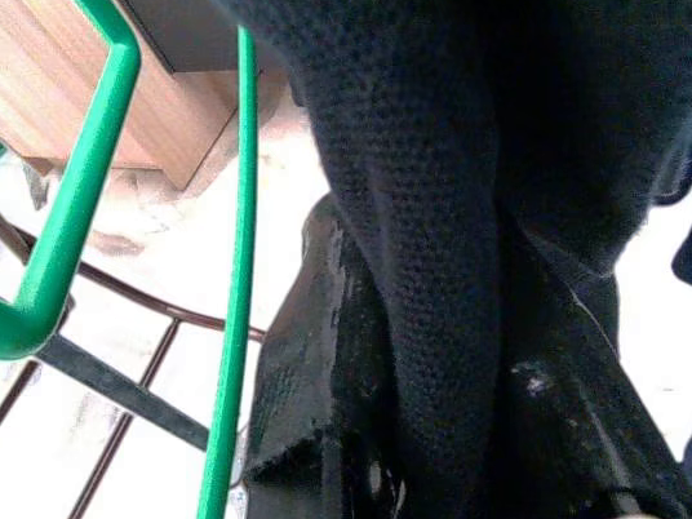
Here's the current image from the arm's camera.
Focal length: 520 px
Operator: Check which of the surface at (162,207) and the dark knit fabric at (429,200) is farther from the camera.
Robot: the surface at (162,207)
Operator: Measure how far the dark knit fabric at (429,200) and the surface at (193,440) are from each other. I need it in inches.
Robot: 18.0 inches
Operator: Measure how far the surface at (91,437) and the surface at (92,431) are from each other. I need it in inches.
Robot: 0.3 inches
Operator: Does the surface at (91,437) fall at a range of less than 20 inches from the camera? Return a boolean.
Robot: false
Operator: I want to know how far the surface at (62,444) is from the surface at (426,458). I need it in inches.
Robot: 39.4 inches
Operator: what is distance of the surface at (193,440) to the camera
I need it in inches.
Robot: 18.0 inches
